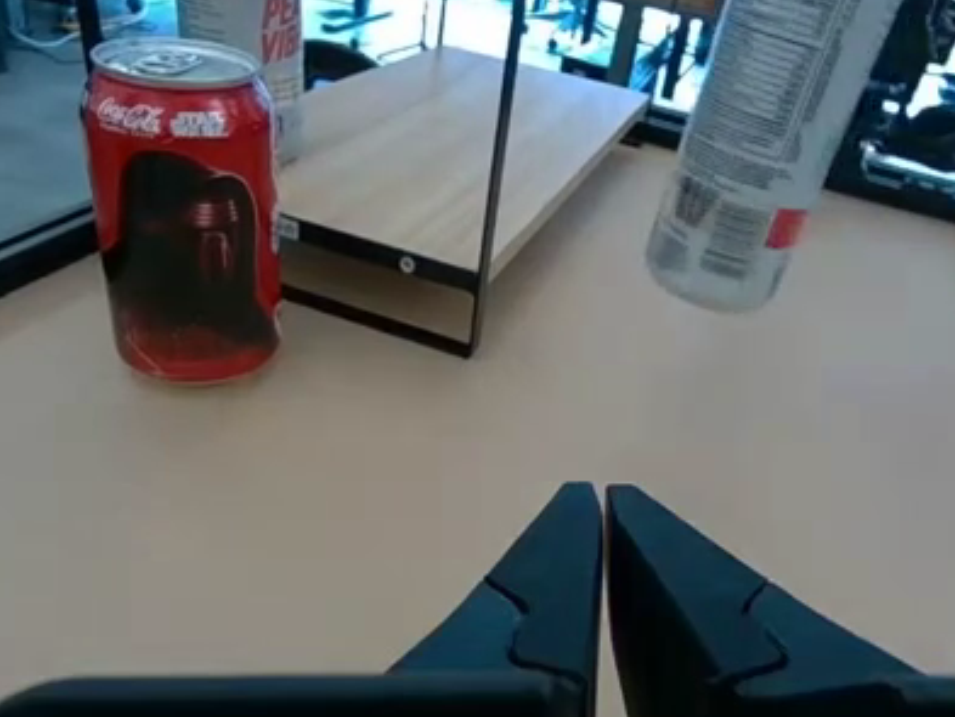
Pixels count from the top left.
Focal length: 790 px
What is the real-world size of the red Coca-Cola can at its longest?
Best guess, 12.7 cm.
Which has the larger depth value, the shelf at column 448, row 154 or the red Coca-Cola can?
The shelf.
